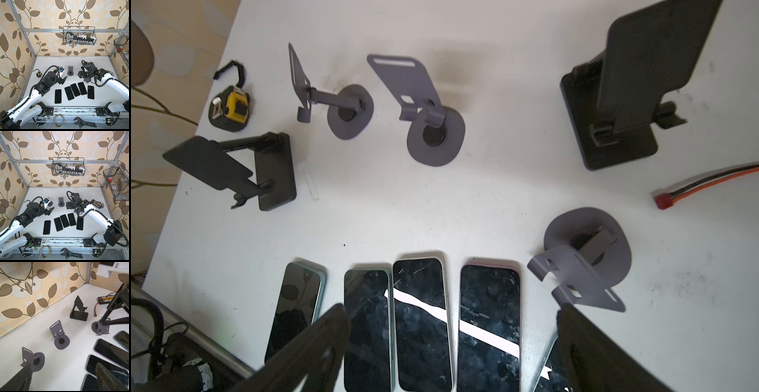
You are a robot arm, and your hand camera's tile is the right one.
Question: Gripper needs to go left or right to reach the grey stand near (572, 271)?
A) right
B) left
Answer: A

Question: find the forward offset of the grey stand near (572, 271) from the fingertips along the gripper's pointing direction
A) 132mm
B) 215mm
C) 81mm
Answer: C

